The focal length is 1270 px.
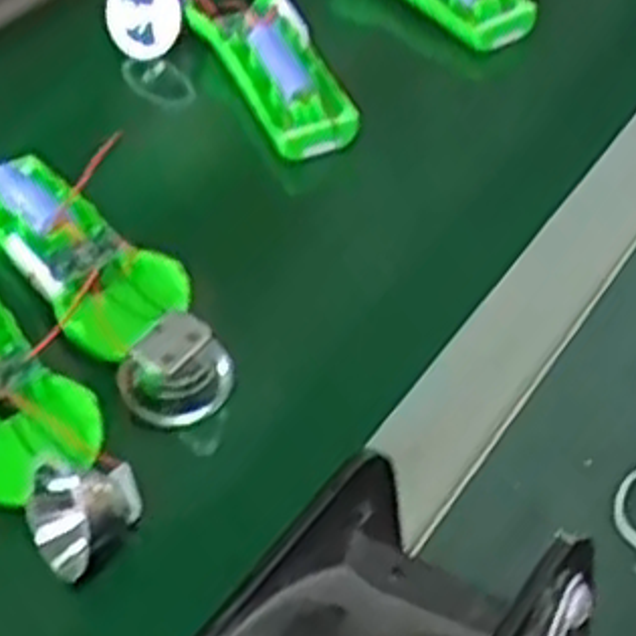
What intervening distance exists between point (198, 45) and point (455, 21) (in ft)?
0.514

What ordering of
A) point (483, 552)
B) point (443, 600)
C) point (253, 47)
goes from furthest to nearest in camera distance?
point (253, 47)
point (483, 552)
point (443, 600)

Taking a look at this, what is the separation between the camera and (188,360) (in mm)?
504

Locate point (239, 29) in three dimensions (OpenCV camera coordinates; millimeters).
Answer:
(-44, -161, 719)

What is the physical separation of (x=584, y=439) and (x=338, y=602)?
0.786 feet

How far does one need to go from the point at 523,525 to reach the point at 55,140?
0.570 metres

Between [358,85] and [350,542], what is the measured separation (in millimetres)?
1134

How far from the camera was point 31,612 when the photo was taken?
0.444 m

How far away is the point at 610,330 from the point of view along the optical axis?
51.4 cm

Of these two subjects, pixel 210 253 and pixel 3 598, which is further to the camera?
pixel 210 253

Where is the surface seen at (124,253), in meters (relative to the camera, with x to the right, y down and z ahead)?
(-0.085, -0.028, 0.570)

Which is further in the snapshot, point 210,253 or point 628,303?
point 210,253

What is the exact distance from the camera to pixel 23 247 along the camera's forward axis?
0.571 metres

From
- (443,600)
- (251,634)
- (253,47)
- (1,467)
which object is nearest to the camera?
(251,634)

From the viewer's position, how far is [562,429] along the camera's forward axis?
473 millimetres

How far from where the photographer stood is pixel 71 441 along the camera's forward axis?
478 mm

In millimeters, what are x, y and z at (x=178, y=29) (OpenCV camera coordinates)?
(-82, -171, 766)

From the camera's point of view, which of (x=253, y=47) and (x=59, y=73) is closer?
(x=253, y=47)

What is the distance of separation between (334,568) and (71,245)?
34.9cm

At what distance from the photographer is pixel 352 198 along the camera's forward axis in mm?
1419

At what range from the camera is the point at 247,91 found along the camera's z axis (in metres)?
0.691

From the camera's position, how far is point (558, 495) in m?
0.450

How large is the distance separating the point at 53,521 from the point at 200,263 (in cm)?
42.4
